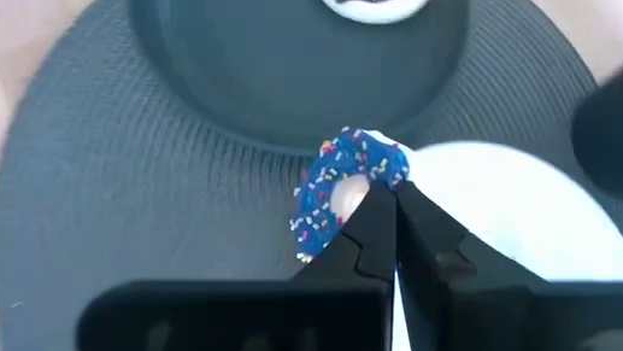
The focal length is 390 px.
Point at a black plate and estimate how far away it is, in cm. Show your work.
Position in the image: (291, 72)
Endpoints: (139, 37), (463, 37)
Apparent span = 463 - 139 = 324 px
True span ≈ 18.4 cm
Distance from the camera = focal length * true span / apparent span = 390 * 18.4 / 324 = 22.1 cm
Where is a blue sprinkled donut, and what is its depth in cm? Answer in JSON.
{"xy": [354, 154], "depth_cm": 12.8}
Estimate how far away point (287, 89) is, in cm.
23.0
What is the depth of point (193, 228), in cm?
20.6
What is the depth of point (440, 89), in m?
0.23
